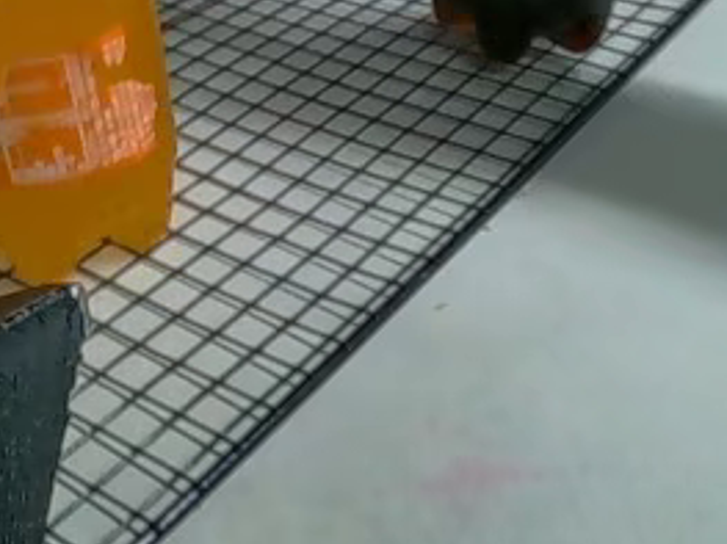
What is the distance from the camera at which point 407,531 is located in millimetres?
214

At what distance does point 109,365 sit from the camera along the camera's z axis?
25.4 cm

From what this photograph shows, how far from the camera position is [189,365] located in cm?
25.3

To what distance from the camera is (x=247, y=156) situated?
0.32 m

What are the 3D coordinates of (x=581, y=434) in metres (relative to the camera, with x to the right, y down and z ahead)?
(0.046, 0.034, 0.232)

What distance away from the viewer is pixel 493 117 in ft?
1.10

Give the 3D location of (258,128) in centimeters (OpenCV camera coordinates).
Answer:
(-3.2, -4.5, 33.5)

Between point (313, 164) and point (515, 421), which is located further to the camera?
point (313, 164)

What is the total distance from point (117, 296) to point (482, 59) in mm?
157

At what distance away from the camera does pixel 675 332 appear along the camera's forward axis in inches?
10.07

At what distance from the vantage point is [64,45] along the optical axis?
0.783 ft

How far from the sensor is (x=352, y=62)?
1.201 feet

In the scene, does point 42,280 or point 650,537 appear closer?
point 650,537

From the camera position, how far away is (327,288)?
273 millimetres

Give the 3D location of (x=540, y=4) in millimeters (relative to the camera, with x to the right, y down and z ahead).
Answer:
(54, -83, 332)

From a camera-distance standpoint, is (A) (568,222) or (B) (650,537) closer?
(B) (650,537)

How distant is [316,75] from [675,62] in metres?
0.12

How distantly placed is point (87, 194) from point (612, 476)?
136 millimetres

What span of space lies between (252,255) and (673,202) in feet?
0.38

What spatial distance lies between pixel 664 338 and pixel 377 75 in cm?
14.7

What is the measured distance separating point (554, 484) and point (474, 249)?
7.9 centimetres
